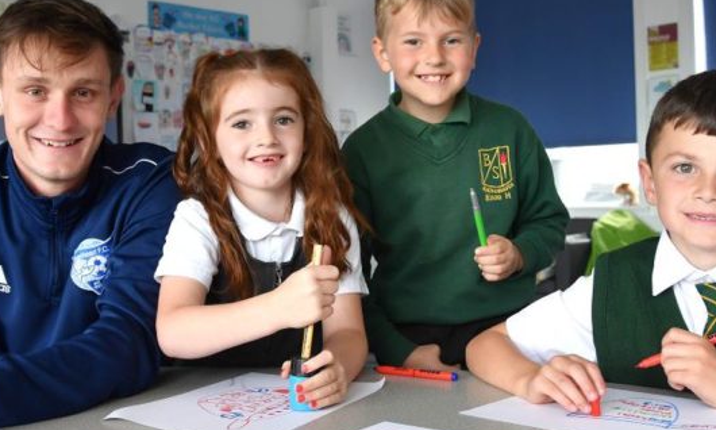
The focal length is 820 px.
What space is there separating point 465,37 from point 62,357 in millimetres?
1044

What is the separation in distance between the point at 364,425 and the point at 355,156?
88 centimetres

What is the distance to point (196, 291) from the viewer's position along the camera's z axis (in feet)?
4.16

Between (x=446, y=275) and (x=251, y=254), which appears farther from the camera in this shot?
(x=446, y=275)

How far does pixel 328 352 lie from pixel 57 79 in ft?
2.26

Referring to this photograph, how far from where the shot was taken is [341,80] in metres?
6.56

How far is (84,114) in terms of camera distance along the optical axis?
139 cm

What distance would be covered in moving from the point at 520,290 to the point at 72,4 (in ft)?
3.43

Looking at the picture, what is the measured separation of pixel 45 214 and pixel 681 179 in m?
1.02

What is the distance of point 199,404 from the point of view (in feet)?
3.54

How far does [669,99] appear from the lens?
1337 mm

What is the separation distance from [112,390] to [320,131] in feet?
1.87

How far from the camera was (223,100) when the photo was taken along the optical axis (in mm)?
1415

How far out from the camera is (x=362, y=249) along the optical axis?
1631 mm

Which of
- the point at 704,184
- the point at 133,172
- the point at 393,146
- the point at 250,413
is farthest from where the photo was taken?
the point at 393,146

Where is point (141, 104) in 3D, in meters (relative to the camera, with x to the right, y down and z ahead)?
(-1.45, -0.74, 5.49)

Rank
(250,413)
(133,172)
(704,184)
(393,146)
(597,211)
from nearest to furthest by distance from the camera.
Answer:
(250,413) < (704,184) < (133,172) < (393,146) < (597,211)

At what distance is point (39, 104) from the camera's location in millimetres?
1374

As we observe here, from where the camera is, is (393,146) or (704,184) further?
(393,146)

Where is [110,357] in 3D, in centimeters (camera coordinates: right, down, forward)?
(-34, 20, 113)

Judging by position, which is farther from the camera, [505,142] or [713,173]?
[505,142]

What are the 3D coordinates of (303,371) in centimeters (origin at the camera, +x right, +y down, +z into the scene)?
(-7, 20, 106)

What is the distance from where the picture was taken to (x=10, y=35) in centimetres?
137
